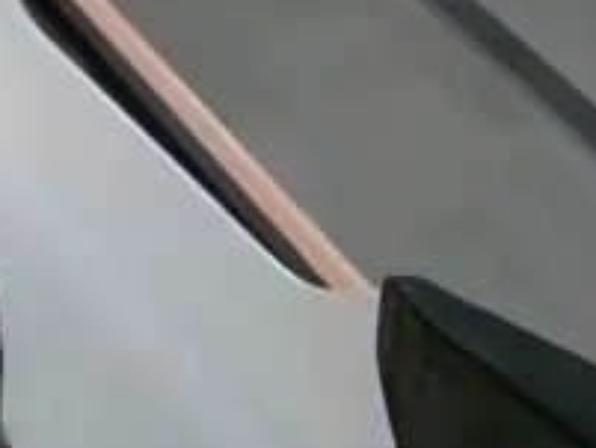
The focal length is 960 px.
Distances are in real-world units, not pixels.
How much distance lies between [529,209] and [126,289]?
1.276 meters

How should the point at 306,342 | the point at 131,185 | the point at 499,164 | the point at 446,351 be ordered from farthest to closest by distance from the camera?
the point at 499,164, the point at 131,185, the point at 306,342, the point at 446,351

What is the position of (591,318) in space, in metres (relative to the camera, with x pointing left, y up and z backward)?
(-0.387, -0.125, -1.402)

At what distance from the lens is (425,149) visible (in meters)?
1.496

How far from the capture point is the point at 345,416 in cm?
21.2

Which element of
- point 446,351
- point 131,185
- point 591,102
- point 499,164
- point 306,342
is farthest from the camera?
point 591,102

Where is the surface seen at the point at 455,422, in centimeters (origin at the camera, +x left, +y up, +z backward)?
(-1.4, -1.8, -9.4)

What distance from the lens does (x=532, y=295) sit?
1397mm

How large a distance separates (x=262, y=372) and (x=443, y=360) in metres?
0.147

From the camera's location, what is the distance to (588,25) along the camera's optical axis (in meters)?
1.751

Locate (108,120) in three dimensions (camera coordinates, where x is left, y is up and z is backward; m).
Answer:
(0.049, 0.027, -0.243)

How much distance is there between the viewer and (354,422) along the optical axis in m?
0.208

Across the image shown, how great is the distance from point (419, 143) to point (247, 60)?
0.290m

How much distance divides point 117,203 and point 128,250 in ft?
0.045

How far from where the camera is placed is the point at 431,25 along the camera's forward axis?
1.653 m

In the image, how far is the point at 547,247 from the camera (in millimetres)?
1450

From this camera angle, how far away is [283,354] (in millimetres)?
230

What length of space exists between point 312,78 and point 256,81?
0.303ft

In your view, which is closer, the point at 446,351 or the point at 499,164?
the point at 446,351

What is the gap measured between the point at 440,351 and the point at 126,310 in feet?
0.592

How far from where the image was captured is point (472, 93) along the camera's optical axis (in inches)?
62.44

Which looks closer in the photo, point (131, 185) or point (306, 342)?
point (306, 342)
